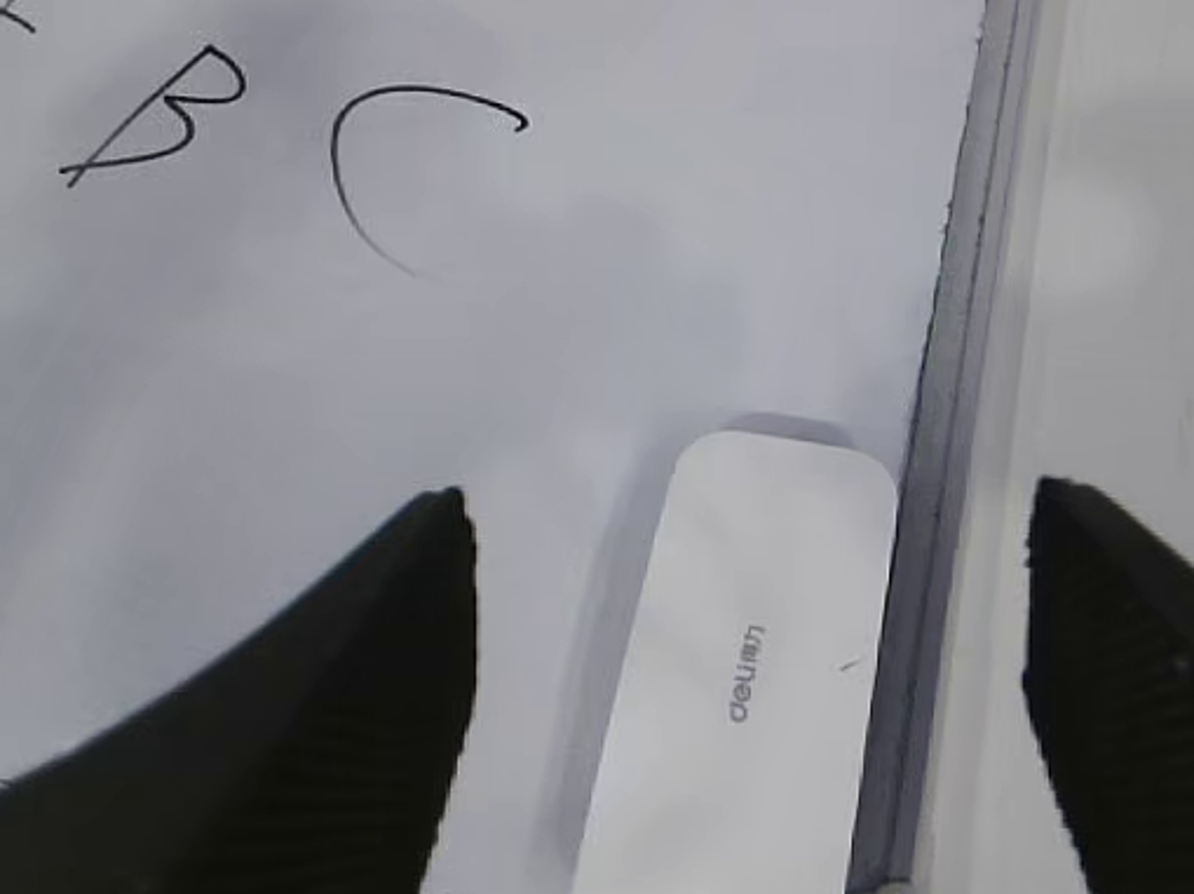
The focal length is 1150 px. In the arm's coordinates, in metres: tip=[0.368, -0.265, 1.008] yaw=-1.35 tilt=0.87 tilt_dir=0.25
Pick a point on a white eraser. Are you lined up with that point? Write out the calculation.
White eraser: pixel (728, 789)
Going straight down, the gripper lands at: (753, 732)
Offset right in the picture ≈ -0.006 m
Offset up in the picture ≈ -0.012 m
Picture right, in the arm's axes = (cos(yaw), sin(yaw)) = (cos(-1.35), sin(-1.35)) = (0.219, -0.976)
Picture up, in the arm's axes = (-sin(yaw), cos(yaw)) = (0.976, 0.219)
Move = offset right × picture right + offset up × picture up = -0.006 × (0.219, -0.976) + (-0.012) × (0.976, 0.219) = (-0.013, 0.003) m
Goal = tip + move = (0.368, -0.265) + (-0.013, 0.003) = (0.355, -0.262) m
Length of the move = √((-0.013)² + 0.003²) = 0.013 m
Lined up (within 0.02 m)? 0.013 < 0.02, so yes
